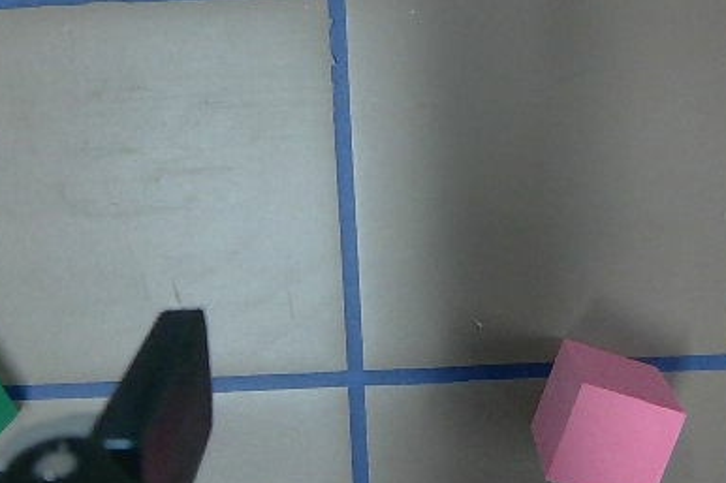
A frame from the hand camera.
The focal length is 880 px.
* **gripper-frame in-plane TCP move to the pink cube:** Right: 3.5 inches, down: 7.3 inches.
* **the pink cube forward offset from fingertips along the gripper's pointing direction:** 11.0 inches.
